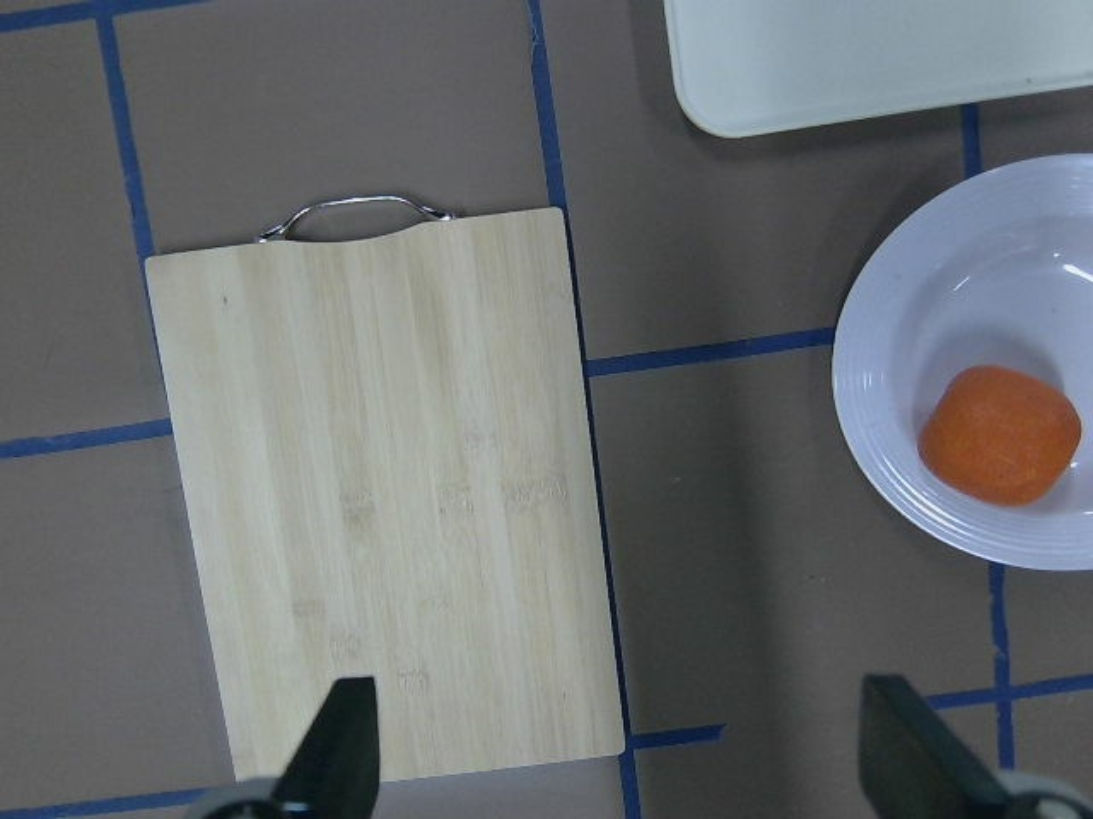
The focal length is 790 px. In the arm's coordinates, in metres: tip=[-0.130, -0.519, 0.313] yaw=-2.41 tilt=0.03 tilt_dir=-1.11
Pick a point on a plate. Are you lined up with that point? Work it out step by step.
Plate: at (981, 280)
Spot straight below the gripper: (571, 466)
Error right in the image: about 0.232 m
Error up in the image: about 0.103 m
Image right, in the arm's axes = (cos(yaw), sin(yaw)) = (cos(-2.41), sin(-2.41)) = (-0.744, -0.668)
Image up, in the arm's axes = (-sin(yaw), cos(yaw)) = (0.668, -0.744)
Move = error right * image right + error up * image up = 0.232 * (-0.744, -0.668) + 0.103 * (0.668, -0.744) = (-0.104, -0.232) m
New position = tip + move = (-0.130, -0.519) + (-0.104, -0.232) = (-0.234, -0.751) m
Distance to move = sqrt((-0.104)^2 + (-0.232)^2) = 0.254 m
Lined up (within 0.02 m)? 0.254 >= 0.02, so no
